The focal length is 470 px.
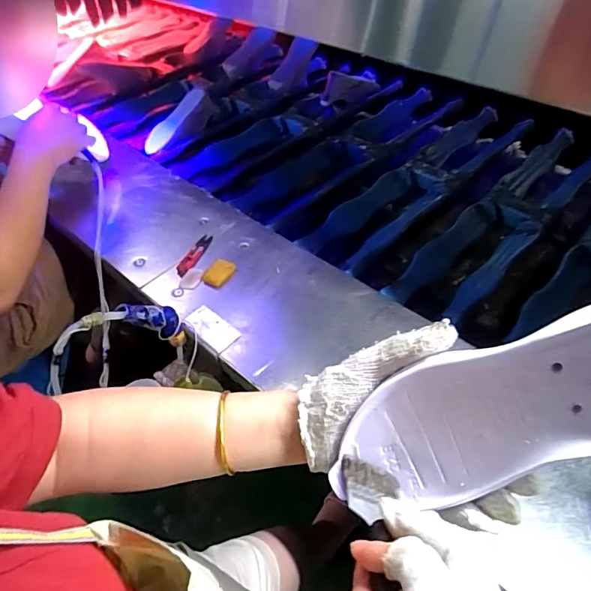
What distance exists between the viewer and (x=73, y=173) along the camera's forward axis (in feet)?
3.289

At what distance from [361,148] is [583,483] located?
33.10 inches

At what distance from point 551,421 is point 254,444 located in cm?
19.6

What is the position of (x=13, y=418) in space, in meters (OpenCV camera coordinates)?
(-0.174, 0.076, 0.290)

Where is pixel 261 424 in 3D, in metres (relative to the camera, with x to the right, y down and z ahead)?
(-0.025, 0.095, 0.344)

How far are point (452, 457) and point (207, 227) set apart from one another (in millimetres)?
649

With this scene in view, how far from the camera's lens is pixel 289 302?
709 millimetres

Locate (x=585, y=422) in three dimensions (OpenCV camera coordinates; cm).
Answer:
(16.0, 7.0, 25.9)

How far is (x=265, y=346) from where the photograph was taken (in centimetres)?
65.4

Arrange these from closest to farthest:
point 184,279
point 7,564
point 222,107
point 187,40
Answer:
1. point 7,564
2. point 184,279
3. point 222,107
4. point 187,40

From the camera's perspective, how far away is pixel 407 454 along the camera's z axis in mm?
316

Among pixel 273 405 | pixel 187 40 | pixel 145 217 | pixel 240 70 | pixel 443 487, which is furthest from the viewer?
pixel 187 40

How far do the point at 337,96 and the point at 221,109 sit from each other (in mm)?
323

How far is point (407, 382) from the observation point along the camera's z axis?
1.016ft

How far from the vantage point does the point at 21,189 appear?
0.719 metres

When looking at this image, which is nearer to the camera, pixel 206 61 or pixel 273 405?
pixel 273 405

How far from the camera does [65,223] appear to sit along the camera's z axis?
909 millimetres

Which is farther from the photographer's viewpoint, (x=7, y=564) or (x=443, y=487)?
(x=443, y=487)

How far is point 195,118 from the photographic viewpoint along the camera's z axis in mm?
1177

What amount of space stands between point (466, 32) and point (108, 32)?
1.412 meters

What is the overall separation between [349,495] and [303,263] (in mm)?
492

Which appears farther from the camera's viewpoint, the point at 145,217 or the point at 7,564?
the point at 145,217

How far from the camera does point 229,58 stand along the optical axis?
1491mm
